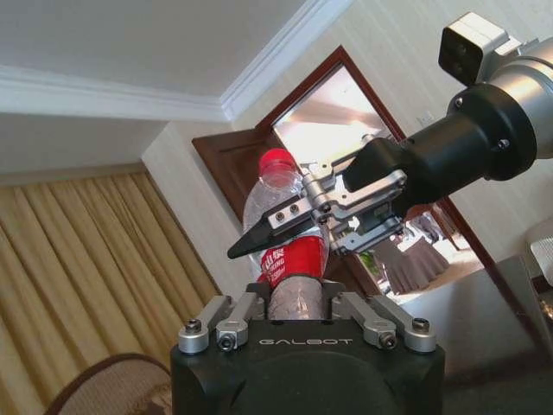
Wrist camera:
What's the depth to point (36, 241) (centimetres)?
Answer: 215.6 centimetres
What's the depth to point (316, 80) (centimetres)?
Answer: 259.9 centimetres
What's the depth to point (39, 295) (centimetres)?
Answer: 201.0 centimetres
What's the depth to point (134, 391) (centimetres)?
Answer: 149.6 centimetres
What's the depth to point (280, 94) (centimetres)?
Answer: 278.3 centimetres
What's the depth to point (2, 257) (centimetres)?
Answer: 197.9 centimetres
